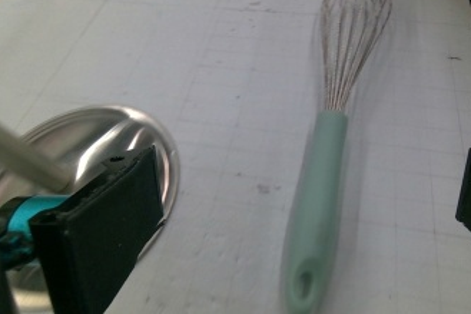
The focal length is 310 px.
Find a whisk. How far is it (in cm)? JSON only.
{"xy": [357, 5], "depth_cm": 30.5}
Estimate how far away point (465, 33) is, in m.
0.279
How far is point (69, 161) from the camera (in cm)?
21.4
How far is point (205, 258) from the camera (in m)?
0.189
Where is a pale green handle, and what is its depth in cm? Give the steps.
Position in the image: (314, 215)
Endpoints: (293, 209), (338, 216)
Span in the image = sqrt((338 - 293)^2 + (216 - 209)^2) = 46 px
Physical span ≈ 2.7 cm
Distance = focal length * physical span / span in the image = 310 * 2.7 / 46 = 18.2 cm
